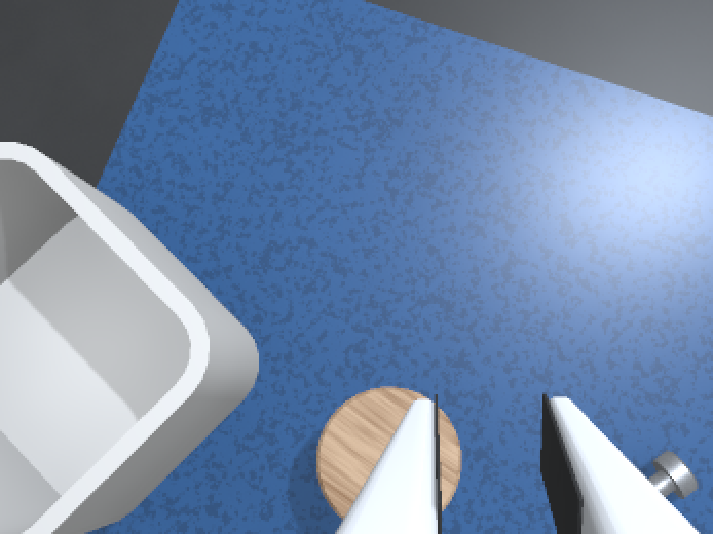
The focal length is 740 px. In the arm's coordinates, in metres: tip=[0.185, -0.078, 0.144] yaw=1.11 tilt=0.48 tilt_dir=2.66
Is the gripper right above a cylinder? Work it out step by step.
Cylinder: pixel (366, 440)
Going straight down, the gripper lands at: (457, 420)
Offset right in the image ≈ -0.030 m
Offset up in the image ≈ -0.006 m
Image right, in the arm's axes = (cos(yaw), sin(yaw)) = (cos(1.11), sin(1.11)) = (0.445, 0.896)
Image up, in the arm's axes = (-sin(yaw), cos(yaw)) = (-0.896, 0.445)
Move = offset right × image right + offset up × image up = -0.030 × (0.445, 0.896) + (-0.006) × (-0.896, 0.445) = (-0.008, -0.030) m
Target = tip + move = (0.185, -0.078) + (-0.008, -0.030) = (0.177, -0.108) m
Length of the move = √((-0.008)² + (-0.030)²) = 0.031 m
Lined up (within 0.02 m)? 0.031 ≥ 0.02, so no
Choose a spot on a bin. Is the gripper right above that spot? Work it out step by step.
Bin: pixel (46, 356)
Going straight down, the gripper lands at: (457, 420)
Offset right in the image ≈ -0.145 m
Offset up in the image ≈ 0.024 m
Image right, in the arm's axes = (cos(yaw), sin(yaw)) = (cos(1.11), sin(1.11)) = (0.445, 0.896)
Image up, in the arm's axes = (-sin(yaw), cos(yaw)) = (-0.896, 0.445)
Move = offset right × image right + offset up × image up = -0.145 × (0.445, 0.896) + 0.024 × (-0.896, 0.445) = (-0.086, -0.119) m
Target = tip + move = (0.185, -0.078) + (-0.086, -0.119) = (0.099, -0.197) m
Length of the move = √((-0.086)² + (-0.119)²) = 0.147 m
Lined up (within 0.02 m)? 0.147 ≥ 0.02, so no
